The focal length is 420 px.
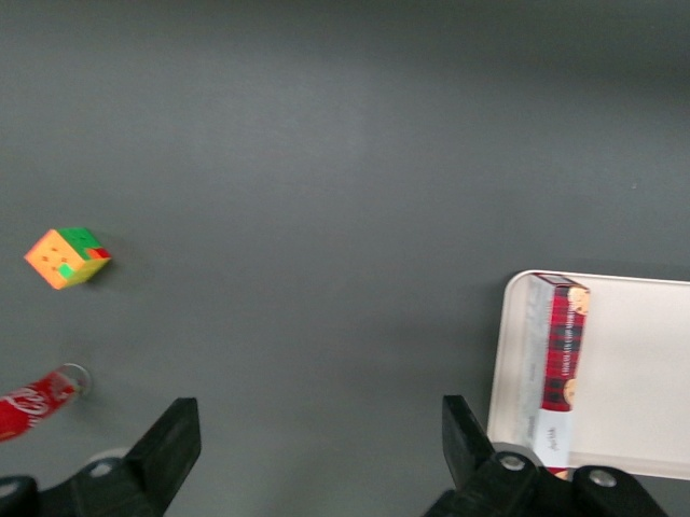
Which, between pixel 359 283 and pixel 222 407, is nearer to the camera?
pixel 359 283

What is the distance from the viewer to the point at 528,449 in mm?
518

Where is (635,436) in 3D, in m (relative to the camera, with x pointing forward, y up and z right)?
(0.545, -0.226, 0.377)

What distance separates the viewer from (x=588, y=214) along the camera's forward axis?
51.5cm

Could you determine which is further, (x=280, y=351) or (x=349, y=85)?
(x=280, y=351)

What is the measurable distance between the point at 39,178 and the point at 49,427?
36.2cm

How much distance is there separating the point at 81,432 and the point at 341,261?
46.3cm

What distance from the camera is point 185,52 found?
523 millimetres

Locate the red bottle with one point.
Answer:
(39, 400)

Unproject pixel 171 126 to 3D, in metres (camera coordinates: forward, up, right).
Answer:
(0.537, 0.178, -0.227)

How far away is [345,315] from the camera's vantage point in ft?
1.825

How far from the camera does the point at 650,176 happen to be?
50.4 centimetres

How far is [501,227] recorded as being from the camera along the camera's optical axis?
52.5cm

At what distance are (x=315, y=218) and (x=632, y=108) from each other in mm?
404

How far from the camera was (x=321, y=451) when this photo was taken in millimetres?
585

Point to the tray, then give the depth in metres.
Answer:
(635, 397), 0.538 metres

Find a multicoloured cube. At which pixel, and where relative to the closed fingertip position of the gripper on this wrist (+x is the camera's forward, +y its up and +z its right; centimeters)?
(66, 256), offset (35.7, 6.2, -34.1)

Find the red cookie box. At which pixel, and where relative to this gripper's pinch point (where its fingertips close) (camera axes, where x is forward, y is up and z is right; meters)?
(562, 365), offset (0.304, -0.062, 0.253)

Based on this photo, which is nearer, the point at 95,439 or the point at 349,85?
the point at 349,85

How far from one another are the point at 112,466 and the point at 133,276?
520mm

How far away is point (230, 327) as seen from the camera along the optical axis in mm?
570
